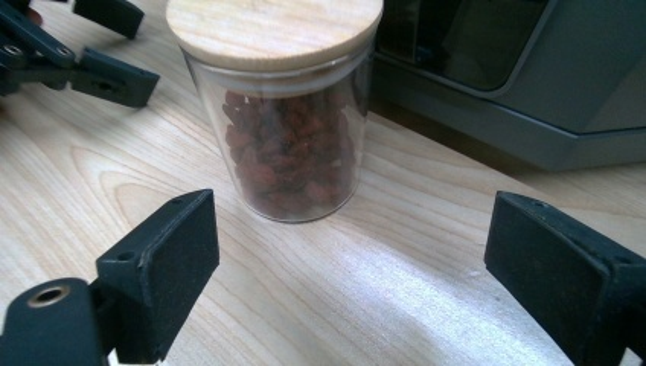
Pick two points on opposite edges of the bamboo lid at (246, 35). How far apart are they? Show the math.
Actual size ≈ 5.5 cm
Edges: (175, 35), (370, 35)
Size in the image = 370 − 175 = 195 px
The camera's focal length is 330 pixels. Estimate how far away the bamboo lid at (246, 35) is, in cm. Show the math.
Distance = focal length × actual size / size in the image = 330 × 5.5 / 195 = 9.3 cm
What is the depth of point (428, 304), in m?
0.130
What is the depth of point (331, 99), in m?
0.104
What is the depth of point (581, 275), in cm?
6.5
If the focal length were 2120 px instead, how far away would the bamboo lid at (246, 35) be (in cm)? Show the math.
Distance = focal length × actual size / size in the image = 2120 × 5.5 / 195 = 59.8 cm
